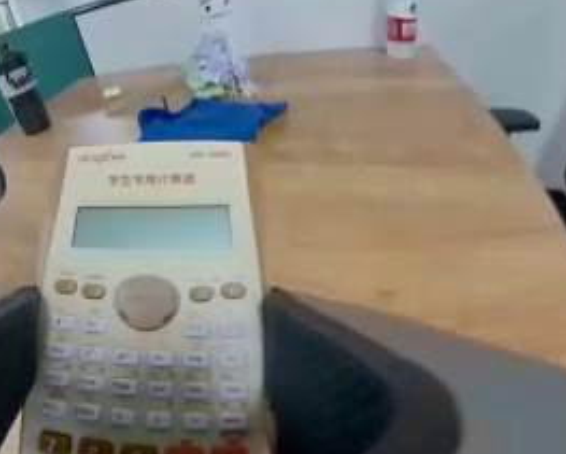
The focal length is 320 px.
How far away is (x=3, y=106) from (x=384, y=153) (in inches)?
52.97

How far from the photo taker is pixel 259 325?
0.098m

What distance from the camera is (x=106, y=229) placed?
0.091 metres

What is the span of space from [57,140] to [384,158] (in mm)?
569

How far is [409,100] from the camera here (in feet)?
1.707

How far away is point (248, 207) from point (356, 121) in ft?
1.380

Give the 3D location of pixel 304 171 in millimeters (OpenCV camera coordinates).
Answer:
(27, -66, 409)

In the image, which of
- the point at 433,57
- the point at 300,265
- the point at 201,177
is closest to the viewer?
the point at 201,177

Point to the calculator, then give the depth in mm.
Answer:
[143, 302], 91 mm

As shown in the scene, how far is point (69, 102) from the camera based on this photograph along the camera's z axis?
2.167 ft

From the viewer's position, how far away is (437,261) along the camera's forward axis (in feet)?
1.009

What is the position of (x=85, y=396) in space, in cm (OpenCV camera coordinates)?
(-4.9, 5.1, 7.9)

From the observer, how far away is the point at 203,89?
55.8 centimetres

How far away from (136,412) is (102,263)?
4.4cm

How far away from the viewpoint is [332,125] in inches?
18.86

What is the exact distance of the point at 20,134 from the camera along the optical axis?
55.2cm

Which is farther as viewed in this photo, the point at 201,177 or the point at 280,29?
the point at 280,29

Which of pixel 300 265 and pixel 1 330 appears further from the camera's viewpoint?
pixel 300 265
